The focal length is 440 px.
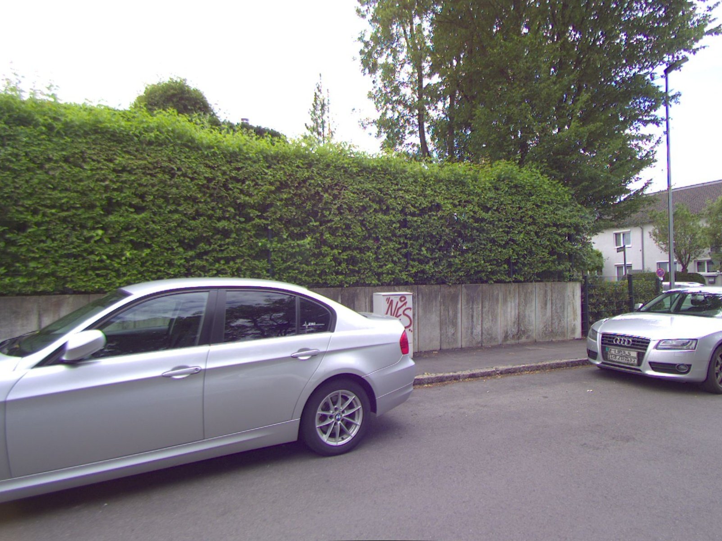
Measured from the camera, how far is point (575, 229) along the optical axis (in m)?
10.1

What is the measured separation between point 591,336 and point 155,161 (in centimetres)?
685

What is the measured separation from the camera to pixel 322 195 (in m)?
7.42

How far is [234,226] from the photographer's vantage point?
713 cm

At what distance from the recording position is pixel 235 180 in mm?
7420

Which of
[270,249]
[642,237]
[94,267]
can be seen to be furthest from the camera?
[642,237]

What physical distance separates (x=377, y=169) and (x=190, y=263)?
362 centimetres

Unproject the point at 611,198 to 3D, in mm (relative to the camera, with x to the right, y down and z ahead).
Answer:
(8062, -2245, 13902)

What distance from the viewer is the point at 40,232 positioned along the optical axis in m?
5.79

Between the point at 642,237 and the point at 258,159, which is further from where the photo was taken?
the point at 642,237

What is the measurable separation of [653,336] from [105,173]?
7570 mm

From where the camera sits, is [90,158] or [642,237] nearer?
[90,158]

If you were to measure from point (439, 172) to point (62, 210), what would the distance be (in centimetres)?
611

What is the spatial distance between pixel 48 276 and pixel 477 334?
695 cm

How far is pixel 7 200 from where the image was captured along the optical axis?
5.46m

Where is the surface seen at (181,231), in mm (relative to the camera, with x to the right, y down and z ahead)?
(-2479, -522, 6306)

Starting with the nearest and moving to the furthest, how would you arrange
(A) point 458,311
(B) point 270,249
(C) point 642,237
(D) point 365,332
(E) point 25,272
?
(D) point 365,332, (E) point 25,272, (B) point 270,249, (A) point 458,311, (C) point 642,237

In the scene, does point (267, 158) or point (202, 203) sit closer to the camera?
point (202, 203)

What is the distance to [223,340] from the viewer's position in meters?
4.85

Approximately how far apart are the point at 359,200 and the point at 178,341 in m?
4.13

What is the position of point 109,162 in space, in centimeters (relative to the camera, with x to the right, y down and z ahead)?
(-327, -136, 602)

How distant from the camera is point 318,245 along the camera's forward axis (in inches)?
295

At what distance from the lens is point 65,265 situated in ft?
18.8
